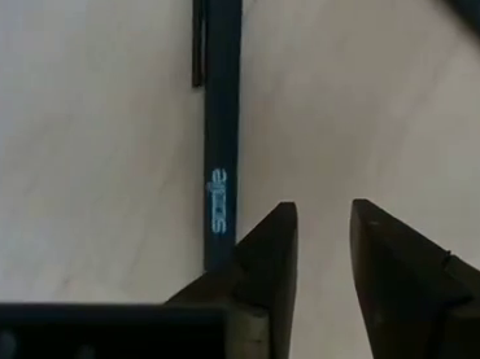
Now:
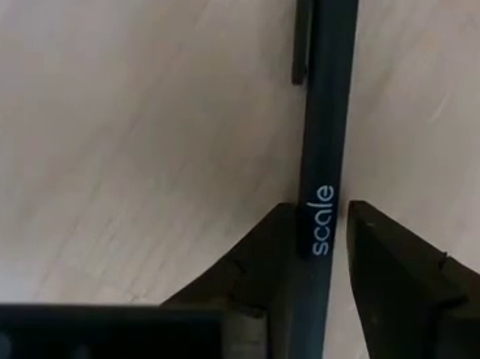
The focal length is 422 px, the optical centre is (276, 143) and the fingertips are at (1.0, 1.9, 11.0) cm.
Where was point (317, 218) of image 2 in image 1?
[214, 198]
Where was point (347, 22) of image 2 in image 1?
[231, 43]
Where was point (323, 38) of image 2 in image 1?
[216, 50]
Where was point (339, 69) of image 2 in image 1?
[228, 78]
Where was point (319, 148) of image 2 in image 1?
[218, 141]
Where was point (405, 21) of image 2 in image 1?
[289, 36]
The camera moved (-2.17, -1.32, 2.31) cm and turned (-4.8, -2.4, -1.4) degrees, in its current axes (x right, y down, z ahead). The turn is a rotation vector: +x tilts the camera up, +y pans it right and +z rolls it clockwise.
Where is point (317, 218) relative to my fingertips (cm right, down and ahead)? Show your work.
Match in image 1: (214, 198)
Lens distortion: small
Corrected for the turn = (214, 198) rotated by (4.8, 2.4, 1.4) degrees = (231, 161)
Shift in x = 231 - 317 = -86 px
Pixels from centre = 231 - 276 = -45 px
Depth = (focal length * move right - pixels from centre * move ahead) / shift = (422 * (-2.17) - (-45) * 2.31) / (-86) = (-915.74 - (-103.95)) / (-86) = -811.79 / (-86) = 9.4 cm
Right of the camera = (x - centre x) * depth / focal length = (317 - 276) * 9.4 / 422 = 0.9 cm
Down from the camera = (y - centre y) * depth / focal length = (218 - 143) * 9.4 / 422 = 1.7 cm
Offset = (right, down, depth) - fingertips = (0.9, 1.7, 9.4) - (1.0, 1.9, 11.0) = (-0.1, -0.2, -1.6) cm
Would closing now pinch that exact spot? yes
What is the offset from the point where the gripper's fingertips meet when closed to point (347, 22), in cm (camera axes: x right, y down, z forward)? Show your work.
Match in image 1: (231, 43)
Lens distortion: small
Corrected for the turn = (231, 43) rotated by (4.8, 2.4, 1.4) degrees = (251, 4)
Shift in x = 251 - 347 = -96 px
Pixels from centre = 251 - 276 = -25 px
Depth = (focal length * move right - pixels from centre * move ahead) / shift = (422 * (-2.17) - (-25) * 2.31) / (-96) = (-915.74 - (-57.75)) / (-96) = -857.99 / (-96) = 8.9 cm
Right of the camera = (x - centre x) * depth / focal length = (347 - 276) * 8.9 / 422 = 1.5 cm
Down from the camera = (y - centre y) * depth / focal length = (22 - 143) * 8.9 / 422 = -2.6 cm
Offset = (right, down, depth) - fingertips = (1.5, -2.6, 8.9) - (1.0, 1.9, 11.0) = (0.5, -4.5, -2.1) cm
Would closing now pinch that exact spot? no
